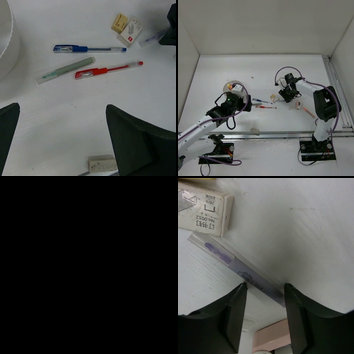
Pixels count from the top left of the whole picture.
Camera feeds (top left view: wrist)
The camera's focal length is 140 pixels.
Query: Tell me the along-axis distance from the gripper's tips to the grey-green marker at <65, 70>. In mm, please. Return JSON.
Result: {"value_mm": 114}
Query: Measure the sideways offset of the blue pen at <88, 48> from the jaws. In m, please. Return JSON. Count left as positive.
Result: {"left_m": -0.047}
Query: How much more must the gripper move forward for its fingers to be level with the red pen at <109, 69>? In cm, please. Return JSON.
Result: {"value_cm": 12.9}
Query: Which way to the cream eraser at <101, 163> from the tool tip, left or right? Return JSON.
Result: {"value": "right"}
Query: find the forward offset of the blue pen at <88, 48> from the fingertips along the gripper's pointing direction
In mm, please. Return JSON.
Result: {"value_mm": 155}
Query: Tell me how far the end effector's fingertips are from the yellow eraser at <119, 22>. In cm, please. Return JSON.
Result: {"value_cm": 23.1}
